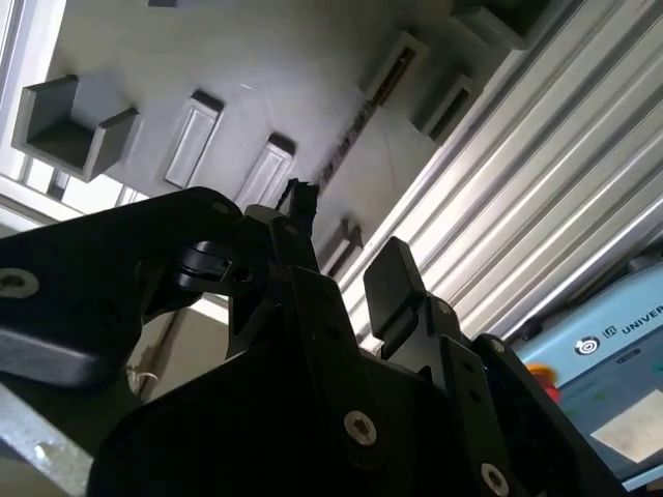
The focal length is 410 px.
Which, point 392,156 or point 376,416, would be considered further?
point 392,156

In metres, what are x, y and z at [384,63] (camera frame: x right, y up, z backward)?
(0.027, 0.092, -0.204)

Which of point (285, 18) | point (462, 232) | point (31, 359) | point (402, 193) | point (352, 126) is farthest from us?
point (462, 232)

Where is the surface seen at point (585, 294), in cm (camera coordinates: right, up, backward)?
(19.6, -3.6, -31.2)

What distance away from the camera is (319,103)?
23.0 cm

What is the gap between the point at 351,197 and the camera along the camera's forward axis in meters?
0.259

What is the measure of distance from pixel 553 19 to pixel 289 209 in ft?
0.641

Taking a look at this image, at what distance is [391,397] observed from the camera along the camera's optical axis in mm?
81

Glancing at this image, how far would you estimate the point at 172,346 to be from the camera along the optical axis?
48.2 centimetres

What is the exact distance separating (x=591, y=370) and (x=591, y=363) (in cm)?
1.5

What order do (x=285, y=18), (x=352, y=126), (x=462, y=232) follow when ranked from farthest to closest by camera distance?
1. (x=462, y=232)
2. (x=352, y=126)
3. (x=285, y=18)

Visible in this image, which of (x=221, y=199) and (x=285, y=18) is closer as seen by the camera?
(x=221, y=199)

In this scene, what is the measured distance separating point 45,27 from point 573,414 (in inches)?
17.87

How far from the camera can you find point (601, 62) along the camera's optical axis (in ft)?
0.754

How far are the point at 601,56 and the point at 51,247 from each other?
0.277 meters

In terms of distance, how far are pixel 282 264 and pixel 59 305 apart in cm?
4.7

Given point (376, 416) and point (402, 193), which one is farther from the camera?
point (402, 193)

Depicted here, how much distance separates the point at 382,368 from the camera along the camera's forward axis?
3.45 inches

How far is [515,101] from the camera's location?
0.787 ft

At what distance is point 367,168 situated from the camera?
0.250 m

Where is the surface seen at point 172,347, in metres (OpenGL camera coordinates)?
(-0.187, -0.118, -0.482)

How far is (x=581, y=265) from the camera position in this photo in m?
0.299

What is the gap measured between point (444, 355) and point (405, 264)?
0.046 meters
